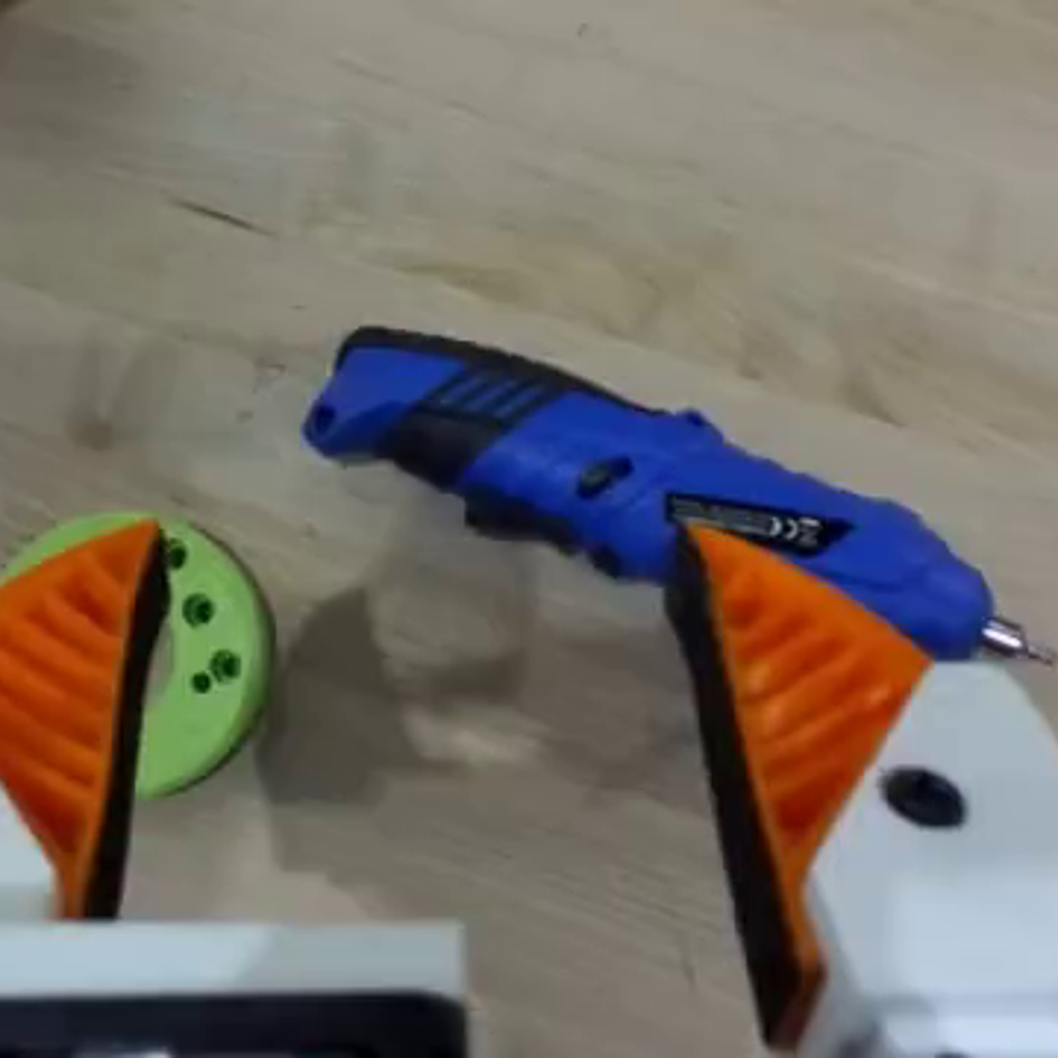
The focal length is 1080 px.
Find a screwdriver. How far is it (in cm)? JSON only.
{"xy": [645, 486], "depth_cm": 29.0}
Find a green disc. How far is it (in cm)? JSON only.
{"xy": [192, 648], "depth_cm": 31.7}
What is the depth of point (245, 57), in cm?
37.7
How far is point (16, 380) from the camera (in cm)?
35.7
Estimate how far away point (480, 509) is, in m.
0.314
